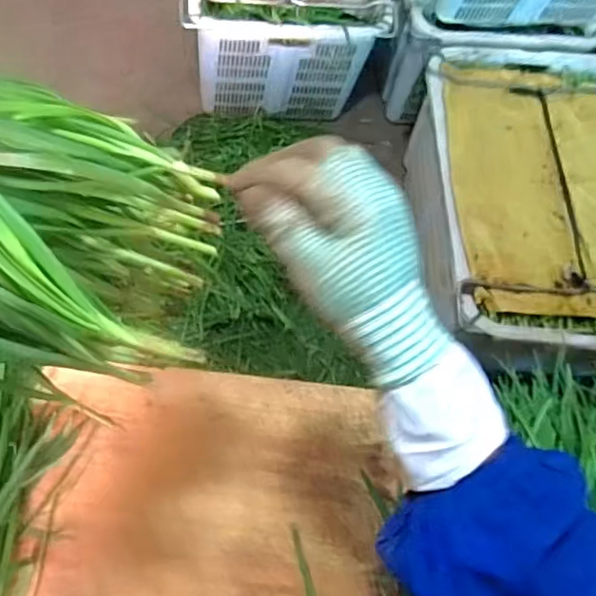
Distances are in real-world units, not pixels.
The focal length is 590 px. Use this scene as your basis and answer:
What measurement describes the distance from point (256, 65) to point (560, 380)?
104.0cm

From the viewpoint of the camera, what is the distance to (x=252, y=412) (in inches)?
27.90

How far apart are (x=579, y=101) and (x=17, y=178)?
1.363m

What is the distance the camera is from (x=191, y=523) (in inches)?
25.61

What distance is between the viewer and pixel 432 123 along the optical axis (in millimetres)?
1350

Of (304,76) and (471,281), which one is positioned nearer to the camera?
(471,281)

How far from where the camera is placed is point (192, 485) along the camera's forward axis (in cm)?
66.3

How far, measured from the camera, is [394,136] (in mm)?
1784

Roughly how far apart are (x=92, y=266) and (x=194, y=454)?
389 mm

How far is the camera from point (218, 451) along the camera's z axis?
682 mm

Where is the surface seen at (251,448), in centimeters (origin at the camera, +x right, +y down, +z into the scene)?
(-5.8, 17.0, 68.9)

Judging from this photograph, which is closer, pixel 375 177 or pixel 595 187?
pixel 375 177

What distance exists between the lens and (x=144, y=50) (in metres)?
1.806

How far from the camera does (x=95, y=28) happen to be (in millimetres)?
1807

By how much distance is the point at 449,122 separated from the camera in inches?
49.80

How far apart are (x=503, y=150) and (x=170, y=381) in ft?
2.888

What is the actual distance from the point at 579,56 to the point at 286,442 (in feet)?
4.103

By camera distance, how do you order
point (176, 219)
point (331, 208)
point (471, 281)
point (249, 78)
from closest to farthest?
point (331, 208)
point (176, 219)
point (471, 281)
point (249, 78)

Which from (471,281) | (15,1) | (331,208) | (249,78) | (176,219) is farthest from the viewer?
(15,1)

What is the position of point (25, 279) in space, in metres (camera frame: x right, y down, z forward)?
(-0.135, -0.009, 0.275)

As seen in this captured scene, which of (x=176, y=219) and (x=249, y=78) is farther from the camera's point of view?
(x=249, y=78)

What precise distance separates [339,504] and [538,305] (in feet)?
2.253

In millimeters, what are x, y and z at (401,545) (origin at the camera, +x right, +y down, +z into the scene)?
(52, 130, 336)
